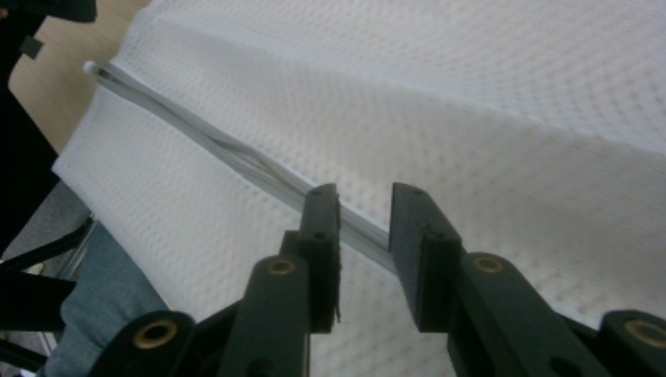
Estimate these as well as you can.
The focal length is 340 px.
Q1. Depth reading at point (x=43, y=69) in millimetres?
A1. 338

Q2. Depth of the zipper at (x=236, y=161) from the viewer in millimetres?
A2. 199

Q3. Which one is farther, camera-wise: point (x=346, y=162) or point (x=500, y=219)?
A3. point (x=346, y=162)

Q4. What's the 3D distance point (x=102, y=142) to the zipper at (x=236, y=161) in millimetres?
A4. 136

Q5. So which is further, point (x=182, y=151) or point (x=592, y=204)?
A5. point (x=182, y=151)

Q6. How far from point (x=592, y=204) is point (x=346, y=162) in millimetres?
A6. 103

